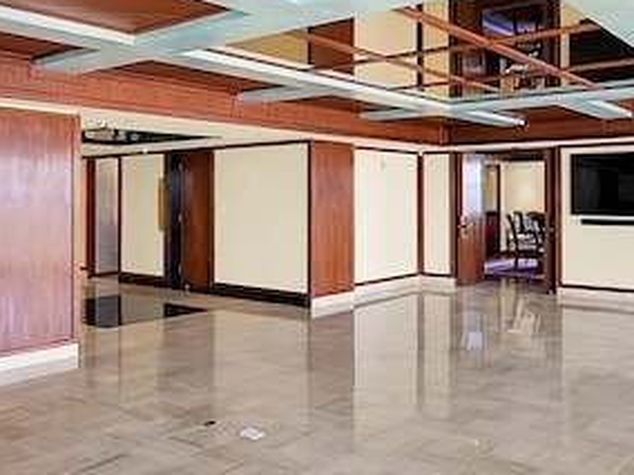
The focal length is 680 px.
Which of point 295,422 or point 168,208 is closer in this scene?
point 295,422

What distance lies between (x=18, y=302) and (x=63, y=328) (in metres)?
0.49

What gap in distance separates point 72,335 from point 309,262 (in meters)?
3.29

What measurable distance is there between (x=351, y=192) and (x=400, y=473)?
240 inches

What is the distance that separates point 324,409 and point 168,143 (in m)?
6.28

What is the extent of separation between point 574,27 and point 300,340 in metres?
4.35

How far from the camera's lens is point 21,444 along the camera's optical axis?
441 cm

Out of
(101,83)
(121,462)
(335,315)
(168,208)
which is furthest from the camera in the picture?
(168,208)

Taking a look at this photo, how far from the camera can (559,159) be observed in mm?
9838

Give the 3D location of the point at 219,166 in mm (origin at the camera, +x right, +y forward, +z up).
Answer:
(-1395, 10283, 1074)

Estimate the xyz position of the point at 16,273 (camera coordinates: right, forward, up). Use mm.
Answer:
(-2520, 6145, -288)

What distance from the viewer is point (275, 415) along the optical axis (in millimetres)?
4775

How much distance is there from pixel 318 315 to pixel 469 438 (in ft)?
15.2

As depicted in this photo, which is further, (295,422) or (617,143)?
(617,143)

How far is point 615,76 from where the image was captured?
588 centimetres

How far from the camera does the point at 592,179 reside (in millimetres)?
9502

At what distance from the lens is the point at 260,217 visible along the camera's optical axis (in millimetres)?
9692

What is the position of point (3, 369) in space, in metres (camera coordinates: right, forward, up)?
(-2.57, 6.06, -1.08)

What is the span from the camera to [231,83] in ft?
20.8

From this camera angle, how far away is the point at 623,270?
920 cm

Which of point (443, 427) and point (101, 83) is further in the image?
point (101, 83)

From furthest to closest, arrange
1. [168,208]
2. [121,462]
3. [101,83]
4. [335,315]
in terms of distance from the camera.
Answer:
[168,208]
[335,315]
[101,83]
[121,462]

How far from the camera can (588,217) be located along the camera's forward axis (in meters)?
9.52
